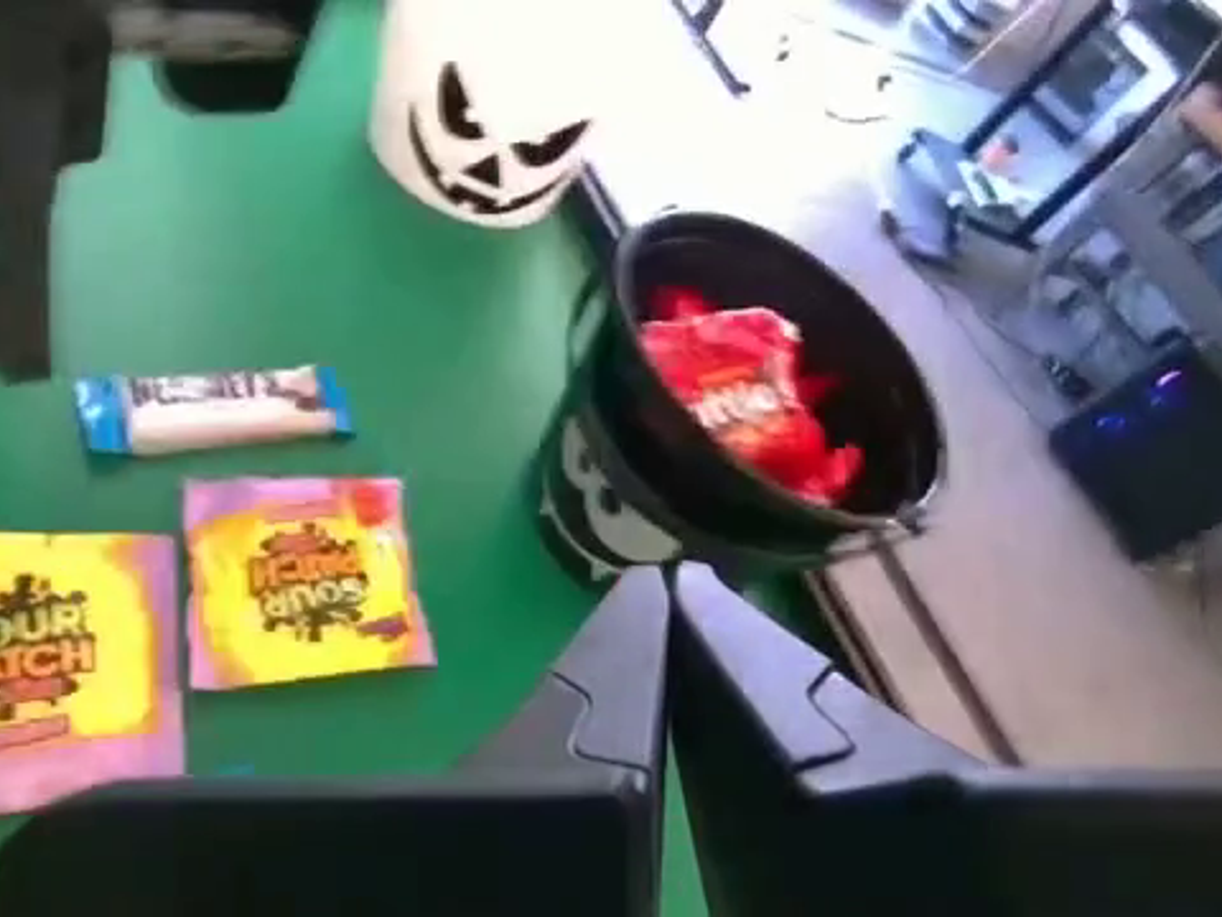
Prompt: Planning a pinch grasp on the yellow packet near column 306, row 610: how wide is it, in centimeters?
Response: 7.2

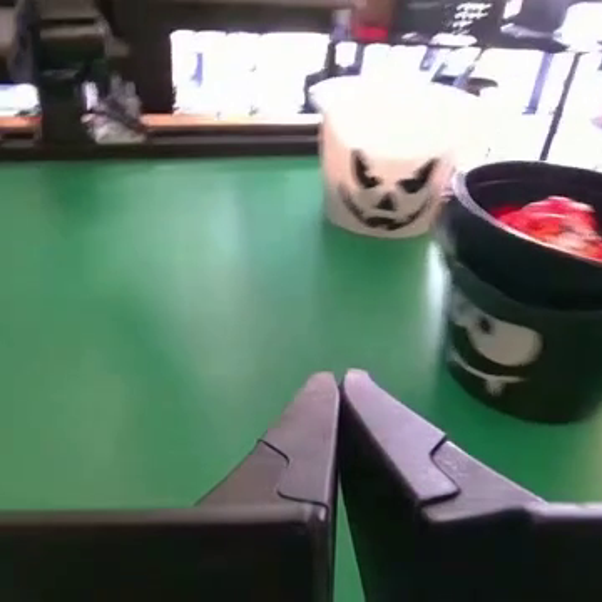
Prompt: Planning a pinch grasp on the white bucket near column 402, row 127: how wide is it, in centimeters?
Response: 14.9

